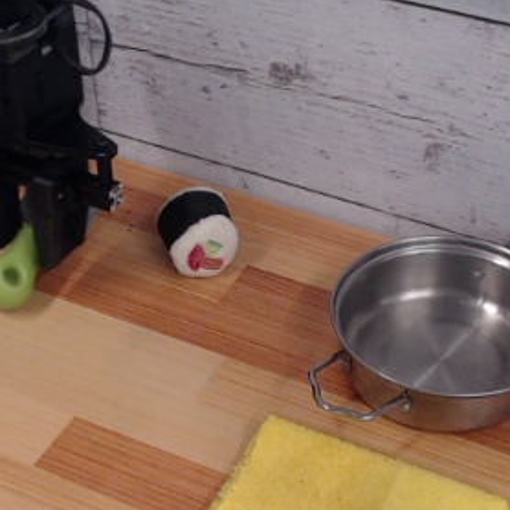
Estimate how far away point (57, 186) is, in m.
0.474
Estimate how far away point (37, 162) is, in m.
0.490
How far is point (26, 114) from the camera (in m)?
0.466
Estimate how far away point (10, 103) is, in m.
0.460
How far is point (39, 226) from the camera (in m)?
0.493
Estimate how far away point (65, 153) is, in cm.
48.2
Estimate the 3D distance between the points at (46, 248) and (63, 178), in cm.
3.8
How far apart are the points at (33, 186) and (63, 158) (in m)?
0.017
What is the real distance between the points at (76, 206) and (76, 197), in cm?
0.8
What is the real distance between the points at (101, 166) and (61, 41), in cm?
5.6
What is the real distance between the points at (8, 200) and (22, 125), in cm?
6.5
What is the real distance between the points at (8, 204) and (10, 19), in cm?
10.7
